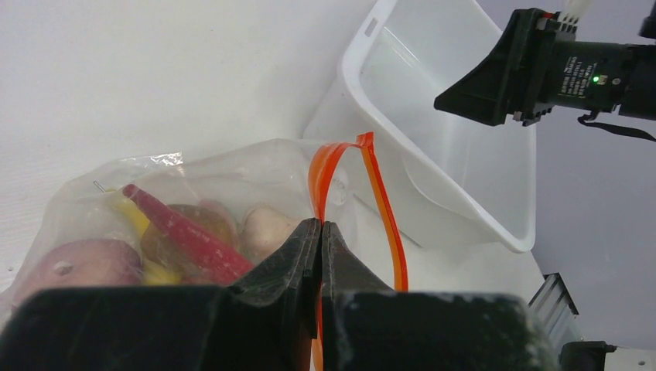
Operator: depth from camera for pixel [382, 79]
Report lengths in centimeters.
Robot: approximately 58.1 cm
Operator: the depth at pixel [465, 259] (centimeters)?
Robot: approximately 55.2 cm
Operator: Work out how far pixel [240, 51] is from the camera's viewpoint. Report lengths in centimeters.
Robot: approximately 42.8 cm
Operator: Guess how far pixel [258, 169] is from the lens. Report lengths in centimeters.
Robot: approximately 37.6 cm
Operator: Between pixel [105, 115] and pixel [551, 136], what's closest to the camera?
Robot: pixel [105, 115]
Operator: Depth estimate for pixel [100, 195], please. Report lengths in centimeters.
Robot: approximately 28.4 cm
Operator: Estimate how far pixel [382, 79] lies from pixel [105, 115] in the physical scene. Report lengths in centimeters.
Robot: approximately 42.1 cm
